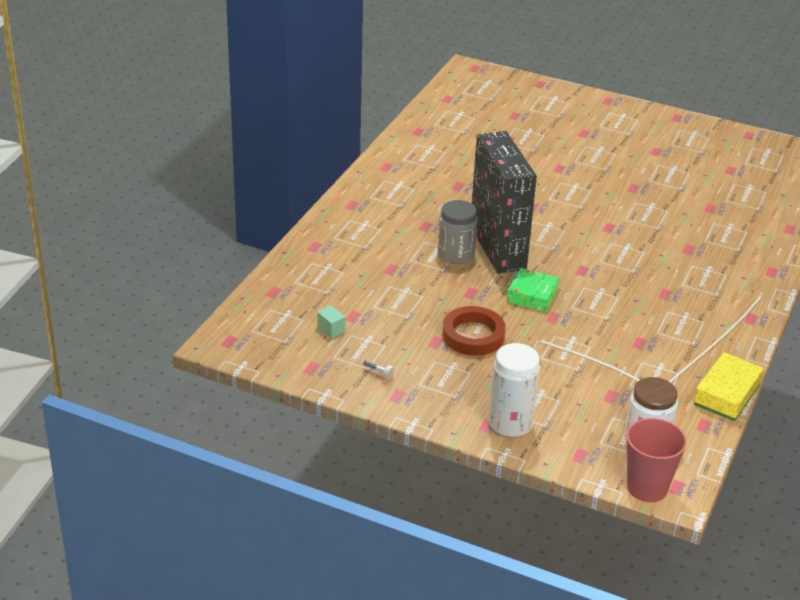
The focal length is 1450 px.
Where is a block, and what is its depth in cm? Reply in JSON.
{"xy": [331, 321], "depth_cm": 251.9}
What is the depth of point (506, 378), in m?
2.272
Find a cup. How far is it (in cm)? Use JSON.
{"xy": [653, 457], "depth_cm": 216.6}
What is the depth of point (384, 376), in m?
2.439
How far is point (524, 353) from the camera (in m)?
2.291
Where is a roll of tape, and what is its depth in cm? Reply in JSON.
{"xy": [470, 343], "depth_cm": 249.7}
